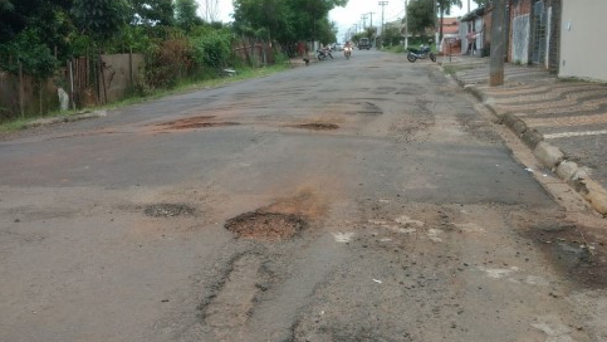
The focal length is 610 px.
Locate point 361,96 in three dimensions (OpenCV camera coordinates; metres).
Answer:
(1.44, -1.86, 15.22)

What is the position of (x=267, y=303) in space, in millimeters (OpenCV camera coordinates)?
(-208, 761, 3531)

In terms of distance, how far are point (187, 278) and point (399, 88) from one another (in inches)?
581

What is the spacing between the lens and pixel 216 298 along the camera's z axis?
11.8ft

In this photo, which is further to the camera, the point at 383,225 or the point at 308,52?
the point at 308,52

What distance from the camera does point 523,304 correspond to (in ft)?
11.5

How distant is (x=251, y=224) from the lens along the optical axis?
498cm

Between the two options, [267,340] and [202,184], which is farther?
[202,184]

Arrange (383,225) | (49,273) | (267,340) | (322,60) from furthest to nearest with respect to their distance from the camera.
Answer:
(322,60) → (383,225) → (49,273) → (267,340)

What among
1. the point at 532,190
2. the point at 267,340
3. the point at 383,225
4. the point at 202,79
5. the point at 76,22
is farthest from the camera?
the point at 202,79

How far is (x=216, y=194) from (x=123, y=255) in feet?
5.51

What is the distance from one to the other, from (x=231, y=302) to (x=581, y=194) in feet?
13.5

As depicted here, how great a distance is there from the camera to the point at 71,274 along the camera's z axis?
3987 millimetres

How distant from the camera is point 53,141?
10.0m

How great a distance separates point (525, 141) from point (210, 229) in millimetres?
5897

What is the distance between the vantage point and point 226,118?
11.4 metres

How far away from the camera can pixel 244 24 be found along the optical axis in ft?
161

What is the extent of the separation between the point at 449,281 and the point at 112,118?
37.3ft

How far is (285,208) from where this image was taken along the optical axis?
213 inches

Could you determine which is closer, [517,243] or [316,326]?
[316,326]

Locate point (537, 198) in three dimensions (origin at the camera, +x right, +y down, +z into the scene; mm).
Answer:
(2270, 262, 5865)

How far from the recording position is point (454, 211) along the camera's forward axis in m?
5.30

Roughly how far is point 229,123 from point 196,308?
7.34 m
